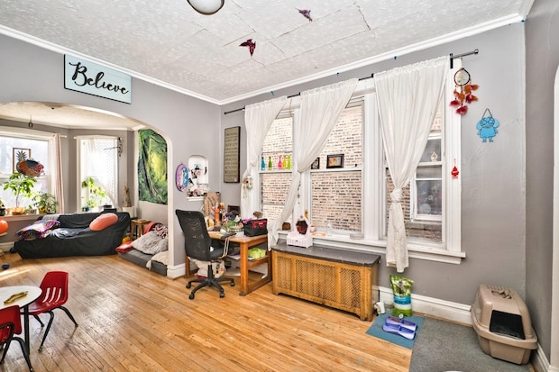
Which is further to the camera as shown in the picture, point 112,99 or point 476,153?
point 112,99

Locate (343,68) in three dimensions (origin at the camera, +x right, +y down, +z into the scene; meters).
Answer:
(0.80, -1.48, 3.17)

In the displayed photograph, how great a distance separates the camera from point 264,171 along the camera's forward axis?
13.0ft

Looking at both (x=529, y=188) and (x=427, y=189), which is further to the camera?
(x=427, y=189)

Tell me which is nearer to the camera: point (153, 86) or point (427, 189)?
point (427, 189)

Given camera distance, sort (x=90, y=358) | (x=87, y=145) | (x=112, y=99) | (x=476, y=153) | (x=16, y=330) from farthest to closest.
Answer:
(x=87, y=145) → (x=112, y=99) → (x=476, y=153) → (x=90, y=358) → (x=16, y=330)

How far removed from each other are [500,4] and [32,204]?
340 inches

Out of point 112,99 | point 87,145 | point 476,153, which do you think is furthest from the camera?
point 87,145

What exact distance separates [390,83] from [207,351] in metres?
3.24

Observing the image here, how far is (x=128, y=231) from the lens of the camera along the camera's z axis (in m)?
6.01

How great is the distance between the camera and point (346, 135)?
10.7 feet

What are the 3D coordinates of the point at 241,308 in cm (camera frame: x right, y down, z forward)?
(-44, 142, 288)

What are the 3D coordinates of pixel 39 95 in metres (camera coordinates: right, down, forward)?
(-2.47, -0.93, 2.55)

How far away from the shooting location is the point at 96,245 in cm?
503

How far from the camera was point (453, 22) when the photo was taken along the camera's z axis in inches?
92.0

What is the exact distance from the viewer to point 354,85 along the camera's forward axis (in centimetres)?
304

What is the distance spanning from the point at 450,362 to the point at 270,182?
2897 millimetres

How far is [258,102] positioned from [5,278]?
474cm

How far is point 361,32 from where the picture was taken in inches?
97.5

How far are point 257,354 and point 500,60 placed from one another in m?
3.42

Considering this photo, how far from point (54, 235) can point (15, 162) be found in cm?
226

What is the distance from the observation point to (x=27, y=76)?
8.18 feet

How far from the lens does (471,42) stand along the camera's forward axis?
246 centimetres
